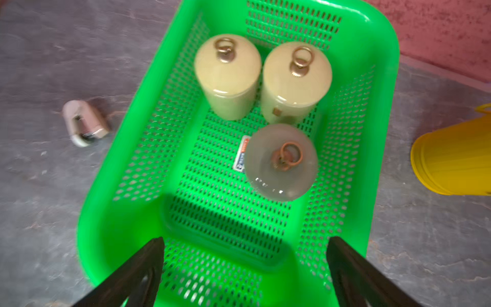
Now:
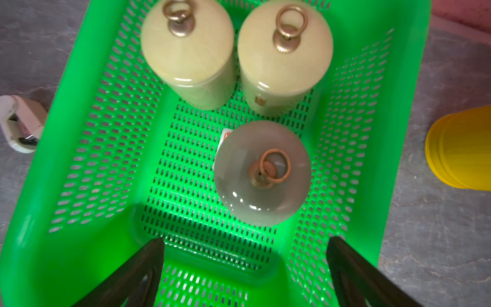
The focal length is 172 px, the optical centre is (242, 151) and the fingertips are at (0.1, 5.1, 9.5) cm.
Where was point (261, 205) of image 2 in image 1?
[281, 185]
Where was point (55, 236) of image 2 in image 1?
[115, 204]
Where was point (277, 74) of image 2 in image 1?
[291, 91]
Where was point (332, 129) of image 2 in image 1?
[332, 143]
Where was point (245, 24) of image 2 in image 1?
[269, 57]
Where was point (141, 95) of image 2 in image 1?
[183, 104]
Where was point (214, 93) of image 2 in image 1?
[239, 106]
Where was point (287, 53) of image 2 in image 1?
[299, 77]
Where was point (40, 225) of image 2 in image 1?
[109, 192]
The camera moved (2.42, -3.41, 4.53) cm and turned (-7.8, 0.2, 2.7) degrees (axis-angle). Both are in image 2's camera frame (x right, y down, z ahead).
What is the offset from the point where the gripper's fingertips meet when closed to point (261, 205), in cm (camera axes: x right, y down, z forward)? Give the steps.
Match in image 1: (281, 185)
Lens distortion: small
Without the rotation = (281, 185) rotated by (7.8, -0.2, -2.7) degrees = (281, 159)
Disparity in y = 159 - 205 = -46 px
Pixels from centre = 159 - 151 = 8 px
Depth = (focal length * move down - pixels from centre * move ahead) / disparity = (172 * (-3.41) - 8 * 4.53) / (-46) = (-586.52 - 36.24) / (-46) = -622.76 / (-46) = 13.5 cm
Right of the camera ~ 1.5 cm
Down from the camera ~ 4.0 cm
Offset = (right, down, depth) - fingertips = (1.5, 4.0, 13.5) - (0.1, 5.1, 9.5) = (1.4, -1.1, 4.0) cm
Between the fingers? no
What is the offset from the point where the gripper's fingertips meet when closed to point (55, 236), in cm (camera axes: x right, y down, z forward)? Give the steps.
Match in image 1: (115, 204)
Lens distortion: small
Without the rotation = (115, 204) rotated by (7.8, -0.2, -2.7) degrees = (120, 185)
Disparity in x = 120 - 55 = 65 px
Pixels from centre = 120 - 242 = -122 px
Depth = (focal length * move right - pixels from centre * move ahead) / disparity = (172 * 2.42 - (-122) * 4.53) / 65 = (416.24 - (-552.66)) / 65 = 968.9 / 65 = 14.9 cm
Right of the camera ~ -16.2 cm
Down from the camera ~ 6.9 cm
Offset = (right, down, depth) - fingertips = (-16.2, 6.9, 14.9) - (0.1, 5.1, 9.5) = (-16.3, 1.8, 5.4) cm
Between the fingers? no
